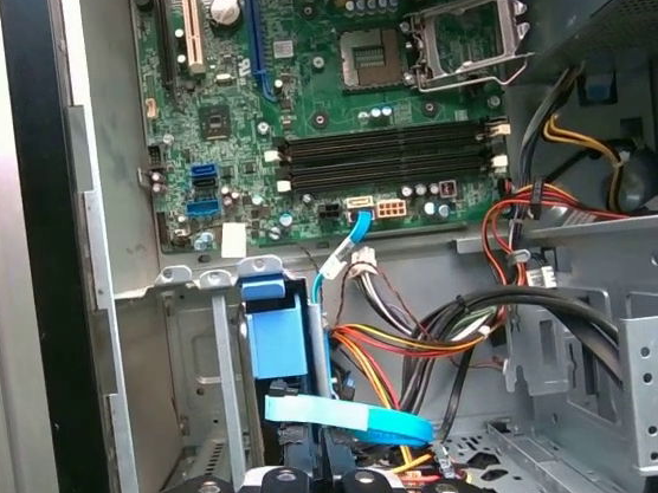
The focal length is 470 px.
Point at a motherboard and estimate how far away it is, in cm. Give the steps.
Location: (307, 106)
Edge pixels: (144, 119), (503, 119)
Size in the image = 503 − 144 = 359 px
Real size ≈ 24.3 cm
Distance from the camera = focal length × real size ÷ size in the image = 470 × 24.3 ÷ 359 = 31.8 cm
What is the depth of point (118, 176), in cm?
26.9
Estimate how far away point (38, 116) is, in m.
0.168
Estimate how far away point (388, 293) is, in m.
0.337
